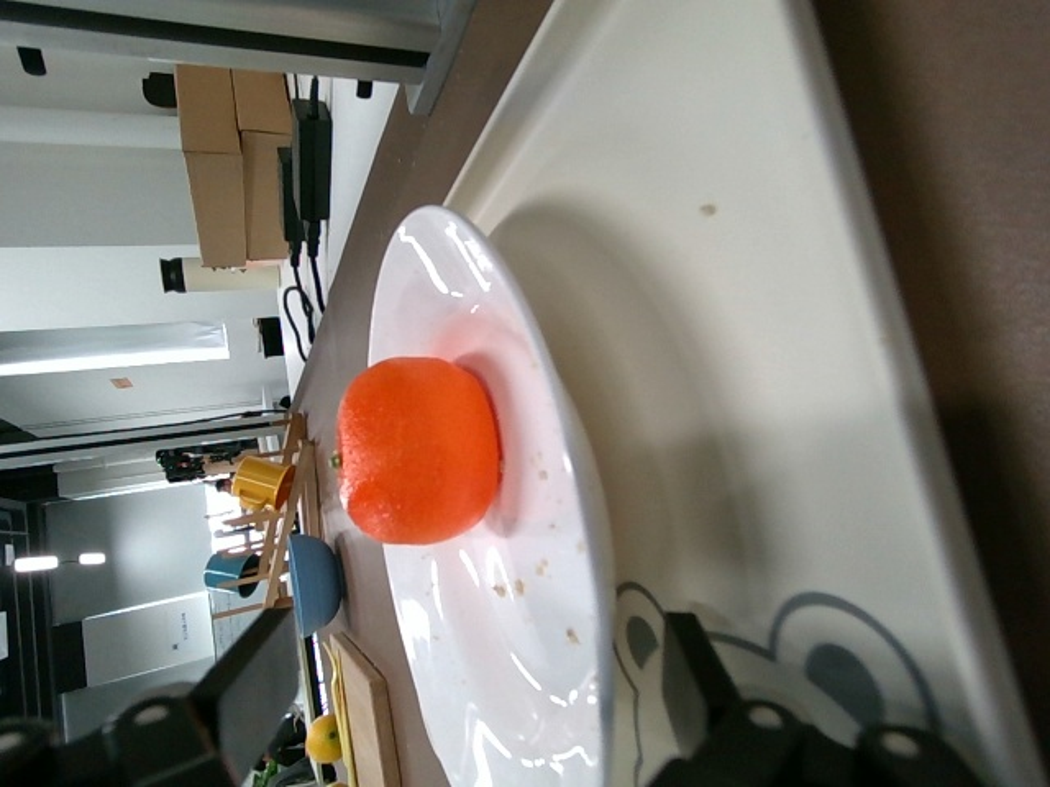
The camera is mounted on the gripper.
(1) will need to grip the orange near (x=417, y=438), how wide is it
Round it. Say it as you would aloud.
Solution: Six centimetres.
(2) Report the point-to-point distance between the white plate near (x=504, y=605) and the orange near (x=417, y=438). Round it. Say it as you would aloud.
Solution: Eight centimetres.
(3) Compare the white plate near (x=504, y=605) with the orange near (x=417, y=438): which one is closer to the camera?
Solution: The orange.
